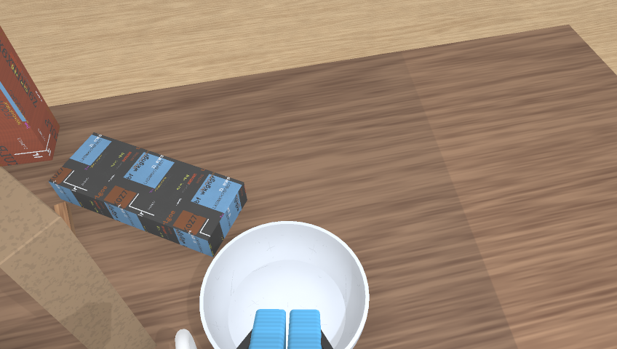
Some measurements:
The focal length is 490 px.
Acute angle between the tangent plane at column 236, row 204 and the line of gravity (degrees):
0
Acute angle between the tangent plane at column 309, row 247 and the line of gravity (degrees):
26
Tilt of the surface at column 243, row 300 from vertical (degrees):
90
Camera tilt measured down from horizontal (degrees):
52
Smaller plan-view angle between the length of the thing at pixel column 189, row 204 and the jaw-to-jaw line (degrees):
22
